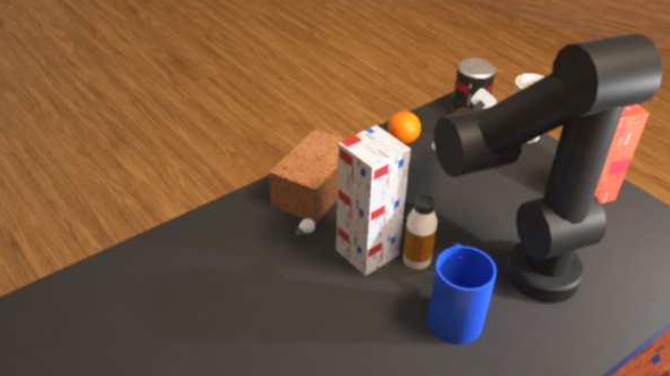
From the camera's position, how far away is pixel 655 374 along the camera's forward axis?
72.1cm

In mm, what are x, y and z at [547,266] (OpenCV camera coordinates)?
(309, 114, 922)

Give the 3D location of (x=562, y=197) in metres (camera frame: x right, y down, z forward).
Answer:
(0.302, 0.012, 0.845)

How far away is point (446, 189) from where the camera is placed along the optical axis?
1.139m

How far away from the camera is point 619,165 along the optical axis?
106.3cm

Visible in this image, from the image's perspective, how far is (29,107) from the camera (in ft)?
8.864

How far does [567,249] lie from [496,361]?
7.23 inches

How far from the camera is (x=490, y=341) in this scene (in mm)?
886

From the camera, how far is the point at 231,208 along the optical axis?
109.3 centimetres

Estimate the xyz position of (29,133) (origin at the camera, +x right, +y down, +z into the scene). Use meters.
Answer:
(-1.158, -0.206, 2.565)

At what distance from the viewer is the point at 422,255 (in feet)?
3.184

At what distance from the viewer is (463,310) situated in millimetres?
835

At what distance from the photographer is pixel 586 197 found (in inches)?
32.99

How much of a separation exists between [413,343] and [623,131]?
1.589ft
